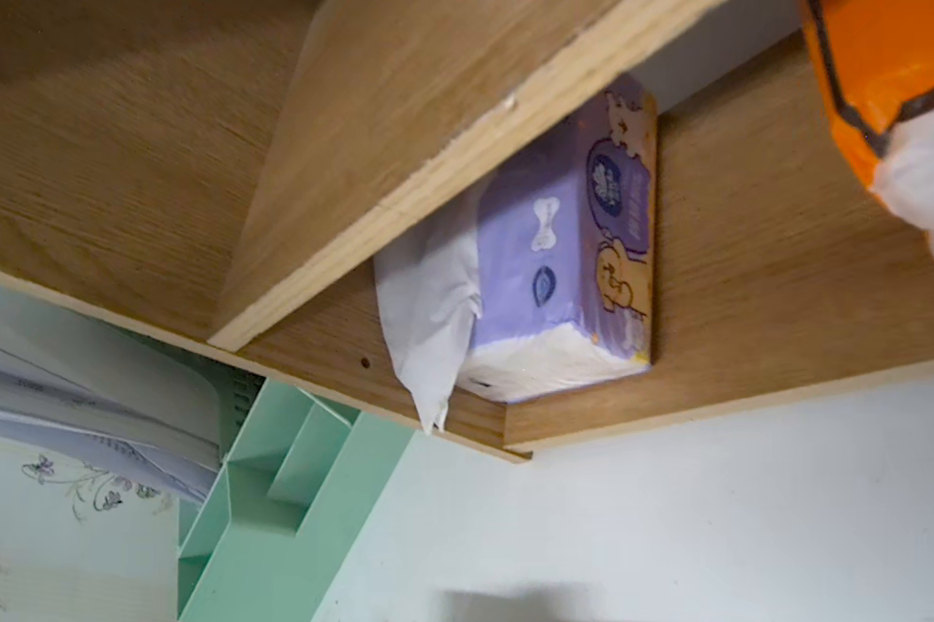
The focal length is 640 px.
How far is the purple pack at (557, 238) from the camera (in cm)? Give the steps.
Real size ~ 7.2 cm
Endpoints: (477, 235), (651, 242)
Size in the image = sqrt((651 - 477)**2 + (242 - 235)**2) = 174 px
Distance = focal length * real size / size in the image = 640 * 7.2 / 174 = 26.5 cm
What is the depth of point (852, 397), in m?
0.214
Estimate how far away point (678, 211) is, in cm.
27.8
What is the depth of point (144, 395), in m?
0.467
